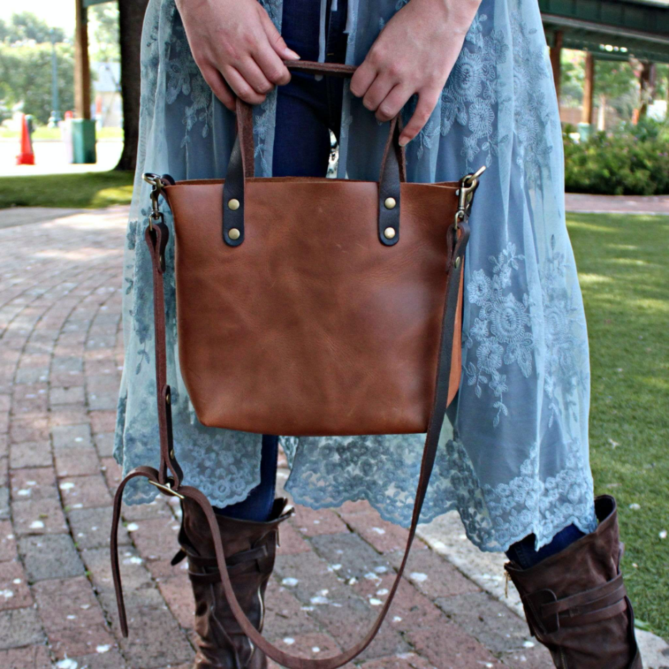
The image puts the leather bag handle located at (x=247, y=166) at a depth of 1.5 meters.
